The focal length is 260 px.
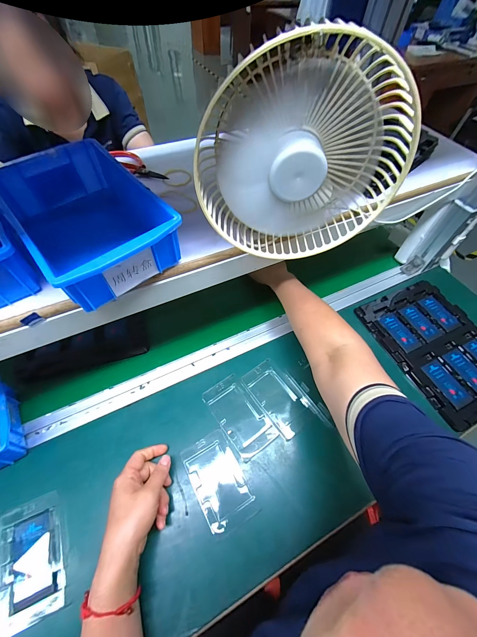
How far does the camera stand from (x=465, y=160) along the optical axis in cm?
50.1

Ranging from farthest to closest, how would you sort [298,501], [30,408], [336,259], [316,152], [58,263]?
[336,259] → [30,408] → [298,501] → [58,263] → [316,152]

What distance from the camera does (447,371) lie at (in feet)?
1.652

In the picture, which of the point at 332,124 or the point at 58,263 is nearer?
the point at 332,124

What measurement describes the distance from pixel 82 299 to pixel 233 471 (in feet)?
1.054

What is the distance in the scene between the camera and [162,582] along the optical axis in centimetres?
33.4

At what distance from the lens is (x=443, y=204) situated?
547 millimetres

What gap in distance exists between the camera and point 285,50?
209mm

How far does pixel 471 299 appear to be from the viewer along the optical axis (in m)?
0.625

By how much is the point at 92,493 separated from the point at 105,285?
0.310 metres

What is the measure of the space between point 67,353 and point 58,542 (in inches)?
10.99

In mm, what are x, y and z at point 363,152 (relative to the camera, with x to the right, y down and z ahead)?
(131, -175, 279)

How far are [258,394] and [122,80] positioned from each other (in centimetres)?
234.6

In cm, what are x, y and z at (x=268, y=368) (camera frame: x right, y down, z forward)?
(5.5, 9.2, 48.8)

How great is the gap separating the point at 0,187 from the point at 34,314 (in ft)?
0.519

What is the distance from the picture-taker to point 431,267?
0.653 m

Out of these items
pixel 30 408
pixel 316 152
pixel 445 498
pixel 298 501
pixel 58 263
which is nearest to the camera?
pixel 445 498

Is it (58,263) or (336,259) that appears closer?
(58,263)

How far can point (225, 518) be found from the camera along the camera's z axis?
0.370m

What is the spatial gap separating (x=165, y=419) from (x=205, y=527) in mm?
162

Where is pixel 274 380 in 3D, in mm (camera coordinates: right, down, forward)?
(64, 111, 478)

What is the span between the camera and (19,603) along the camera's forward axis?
0.315 m

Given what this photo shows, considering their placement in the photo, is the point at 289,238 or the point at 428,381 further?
the point at 428,381
